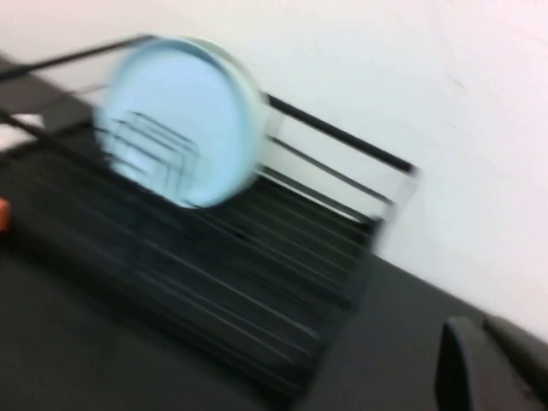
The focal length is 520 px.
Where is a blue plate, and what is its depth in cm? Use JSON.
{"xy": [174, 116], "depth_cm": 60.5}
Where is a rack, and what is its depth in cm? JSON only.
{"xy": [253, 278], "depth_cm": 54.4}
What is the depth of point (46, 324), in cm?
44.2
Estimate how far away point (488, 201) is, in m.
0.65
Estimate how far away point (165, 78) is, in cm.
58.9
